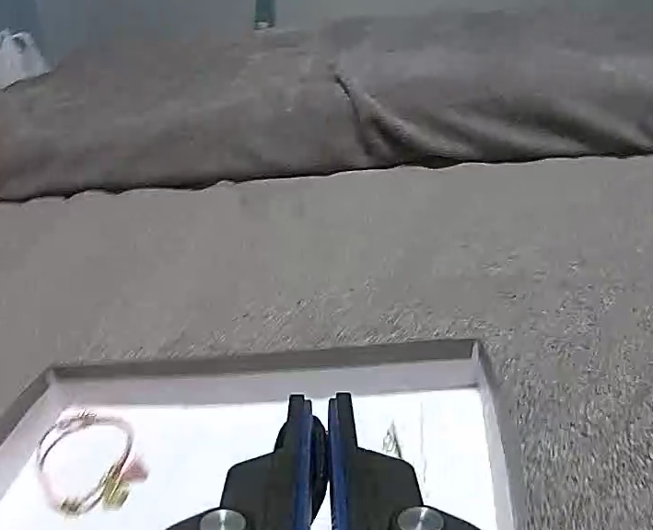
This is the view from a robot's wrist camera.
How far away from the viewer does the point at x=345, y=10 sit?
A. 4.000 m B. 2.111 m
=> B
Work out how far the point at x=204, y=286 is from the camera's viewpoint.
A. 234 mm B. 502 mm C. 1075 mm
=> B
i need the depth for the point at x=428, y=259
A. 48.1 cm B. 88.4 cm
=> A
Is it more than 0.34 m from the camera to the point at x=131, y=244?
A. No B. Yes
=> B
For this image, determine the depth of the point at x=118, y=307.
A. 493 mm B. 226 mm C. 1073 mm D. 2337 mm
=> A
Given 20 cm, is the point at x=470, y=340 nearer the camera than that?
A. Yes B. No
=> B
